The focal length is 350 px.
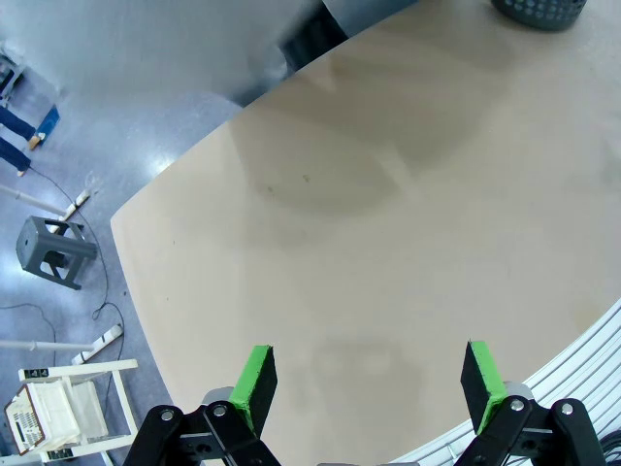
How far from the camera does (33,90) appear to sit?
260.3cm

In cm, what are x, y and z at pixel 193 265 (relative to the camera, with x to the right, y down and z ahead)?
(-18.5, 4.5, 53.9)

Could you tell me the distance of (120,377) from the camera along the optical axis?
1.574m

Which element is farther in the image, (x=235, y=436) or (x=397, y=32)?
(x=397, y=32)

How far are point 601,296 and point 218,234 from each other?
57.0 cm

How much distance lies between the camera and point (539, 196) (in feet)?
1.314

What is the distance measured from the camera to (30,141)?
2.179 meters

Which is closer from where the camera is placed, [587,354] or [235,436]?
[235,436]

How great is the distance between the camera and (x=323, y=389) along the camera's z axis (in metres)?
0.439

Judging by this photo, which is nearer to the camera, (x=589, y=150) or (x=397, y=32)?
(x=589, y=150)

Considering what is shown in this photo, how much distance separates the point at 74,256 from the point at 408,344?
1.971m

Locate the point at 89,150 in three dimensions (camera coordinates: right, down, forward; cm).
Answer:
(-146.8, -57.6, 197.5)

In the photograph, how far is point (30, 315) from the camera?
6.370 feet

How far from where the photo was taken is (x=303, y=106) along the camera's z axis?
537 mm

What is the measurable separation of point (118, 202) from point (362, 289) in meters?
1.777

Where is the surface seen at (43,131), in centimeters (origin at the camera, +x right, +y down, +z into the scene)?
(-223.1, -88.5, 223.7)

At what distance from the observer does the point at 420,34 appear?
50.3cm

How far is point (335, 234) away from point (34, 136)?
9.831ft

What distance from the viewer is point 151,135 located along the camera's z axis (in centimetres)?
179.6

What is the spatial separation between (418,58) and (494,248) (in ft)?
1.047

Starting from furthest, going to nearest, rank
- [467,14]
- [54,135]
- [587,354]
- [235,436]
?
[54,135] > [467,14] > [587,354] > [235,436]

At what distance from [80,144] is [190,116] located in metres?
1.024

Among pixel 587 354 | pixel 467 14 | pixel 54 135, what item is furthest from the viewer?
pixel 54 135
